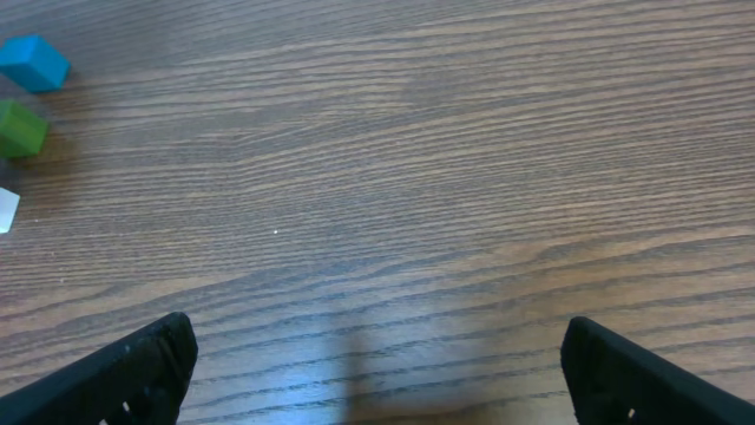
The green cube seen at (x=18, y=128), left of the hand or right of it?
Left

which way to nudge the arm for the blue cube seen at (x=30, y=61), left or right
Left

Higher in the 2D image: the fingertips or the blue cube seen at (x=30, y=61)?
The blue cube seen at (x=30, y=61)

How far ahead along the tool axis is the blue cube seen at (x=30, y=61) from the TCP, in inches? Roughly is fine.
8 in

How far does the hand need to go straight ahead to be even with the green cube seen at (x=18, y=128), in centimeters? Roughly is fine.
17 cm

